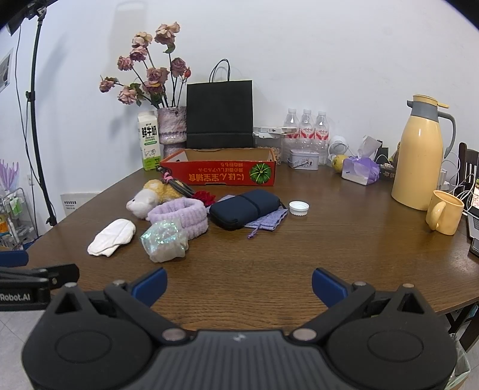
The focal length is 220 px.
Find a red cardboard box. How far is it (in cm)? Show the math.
Position in the image: (230, 167)
Edges: (162, 165), (275, 167)
Span in pixels = √((275 − 162)² + (167 − 165)²) = 113 px
Real span ≈ 31.3 cm
Depth = focal length × real span / span in pixels = 220 × 31.3 / 113 = 60.9 cm
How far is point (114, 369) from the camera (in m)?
0.037
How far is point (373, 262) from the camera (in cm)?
29.6
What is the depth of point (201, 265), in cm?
30.5
